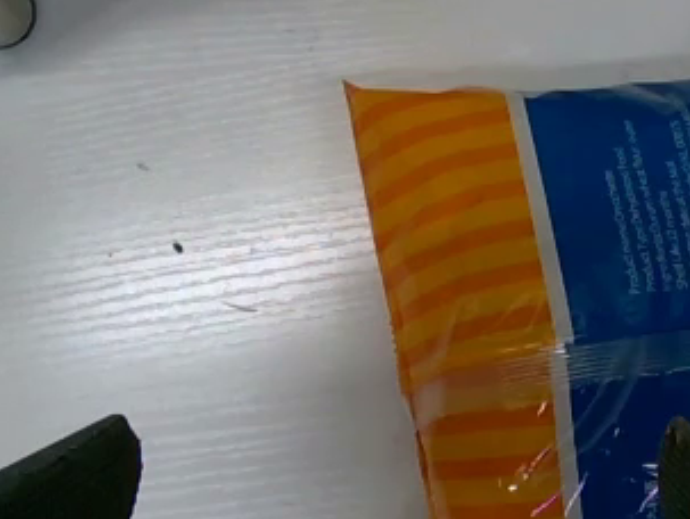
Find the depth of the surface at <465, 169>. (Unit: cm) That's 26.1 cm.
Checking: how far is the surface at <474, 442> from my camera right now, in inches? 9.6 in or so.
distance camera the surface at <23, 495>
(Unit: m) Depth: 0.109 m.
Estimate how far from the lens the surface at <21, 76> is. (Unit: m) Looks like 0.315 m.
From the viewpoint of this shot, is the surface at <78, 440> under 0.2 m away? yes
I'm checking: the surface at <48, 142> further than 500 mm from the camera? no
